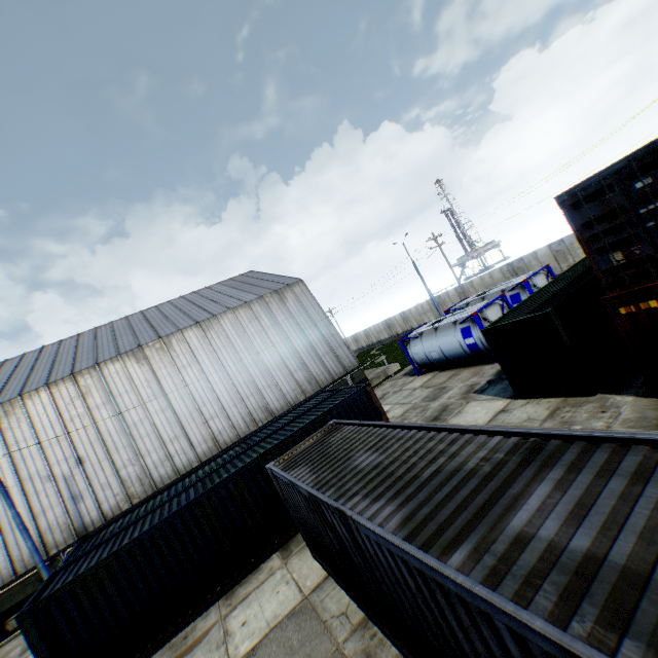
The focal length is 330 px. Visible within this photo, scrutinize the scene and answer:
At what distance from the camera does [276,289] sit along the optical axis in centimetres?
2977

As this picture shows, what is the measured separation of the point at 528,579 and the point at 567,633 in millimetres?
634

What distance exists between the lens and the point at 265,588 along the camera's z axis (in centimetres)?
945

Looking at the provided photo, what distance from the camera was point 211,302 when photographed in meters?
31.0

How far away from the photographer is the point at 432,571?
3375 millimetres

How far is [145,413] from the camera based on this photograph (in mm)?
22516

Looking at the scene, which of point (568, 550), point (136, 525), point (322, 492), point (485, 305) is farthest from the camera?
point (485, 305)

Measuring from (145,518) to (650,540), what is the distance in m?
13.8

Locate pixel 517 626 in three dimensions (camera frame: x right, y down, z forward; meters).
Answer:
(1.45, 2.29, 2.53)

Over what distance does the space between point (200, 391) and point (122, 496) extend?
25.1 ft

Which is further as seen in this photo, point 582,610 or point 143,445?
point 143,445

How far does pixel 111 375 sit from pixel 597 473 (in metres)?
26.5

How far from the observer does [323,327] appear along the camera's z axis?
29.3 metres

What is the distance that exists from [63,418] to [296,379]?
15.5 meters

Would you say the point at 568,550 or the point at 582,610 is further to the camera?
the point at 568,550

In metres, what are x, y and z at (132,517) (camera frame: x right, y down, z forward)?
(-7.74, 7.41, 12.93)

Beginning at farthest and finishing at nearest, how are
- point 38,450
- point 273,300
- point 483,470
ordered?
1. point 273,300
2. point 38,450
3. point 483,470

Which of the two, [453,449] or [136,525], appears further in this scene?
[136,525]

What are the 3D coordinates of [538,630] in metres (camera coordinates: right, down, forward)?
(1.49, 2.14, 2.34)

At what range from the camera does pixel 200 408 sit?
23.6 m

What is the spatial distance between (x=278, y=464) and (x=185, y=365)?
57.5 ft

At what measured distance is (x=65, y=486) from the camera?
775 inches

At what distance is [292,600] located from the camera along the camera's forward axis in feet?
27.6
